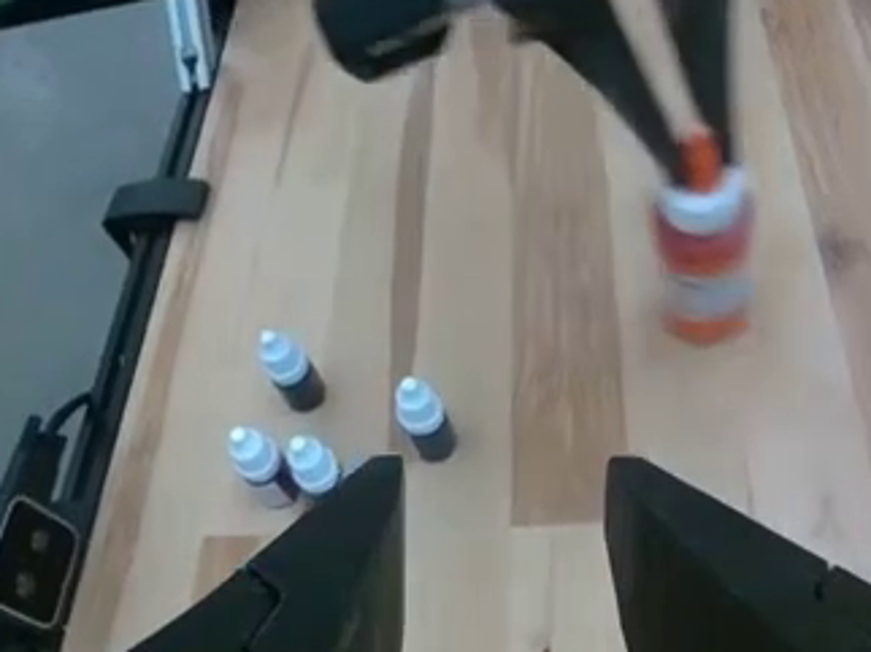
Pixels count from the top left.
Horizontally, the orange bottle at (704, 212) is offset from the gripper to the right.
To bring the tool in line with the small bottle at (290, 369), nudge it left.
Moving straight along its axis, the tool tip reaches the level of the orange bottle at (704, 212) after 0.187 m.
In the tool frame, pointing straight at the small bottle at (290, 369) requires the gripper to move down.
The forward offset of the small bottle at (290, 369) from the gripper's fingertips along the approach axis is 0.246 m.
